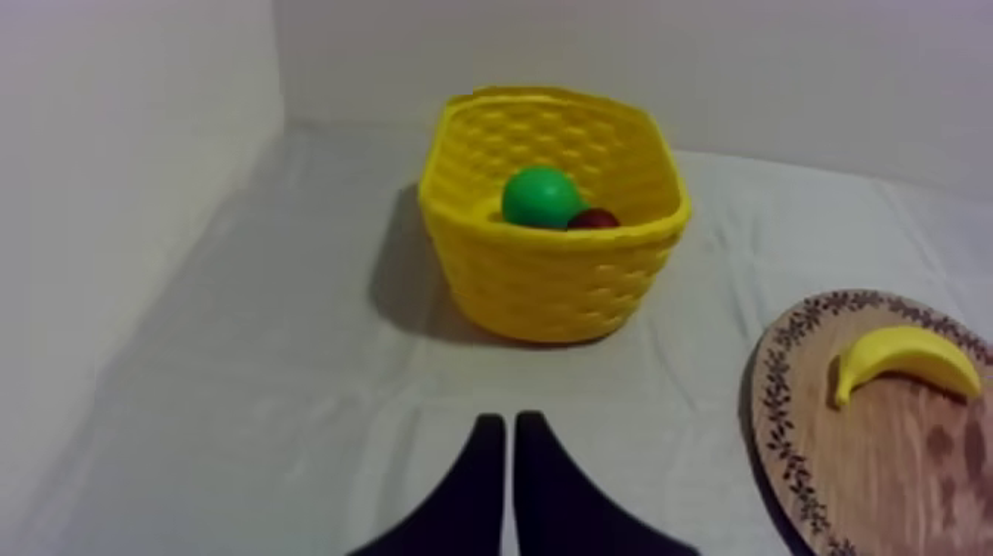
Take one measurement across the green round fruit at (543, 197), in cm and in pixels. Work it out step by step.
Physical size: about 6.4 cm
Endpoints: (503, 197), (581, 197)
Size in pixels = 581 - 503 = 78 px
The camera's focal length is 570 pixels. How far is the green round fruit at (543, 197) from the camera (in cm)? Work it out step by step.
Distance from the camera = focal length * physical size / size in pixels = 570 * 6.4 / 78 = 46.8 cm
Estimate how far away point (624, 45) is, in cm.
59.6
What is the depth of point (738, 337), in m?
0.408
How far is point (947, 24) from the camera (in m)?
0.497
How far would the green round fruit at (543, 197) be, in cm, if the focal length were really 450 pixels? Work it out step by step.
Distance from the camera = focal length * physical size / size in pixels = 450 * 6.4 / 78 = 36.9 cm
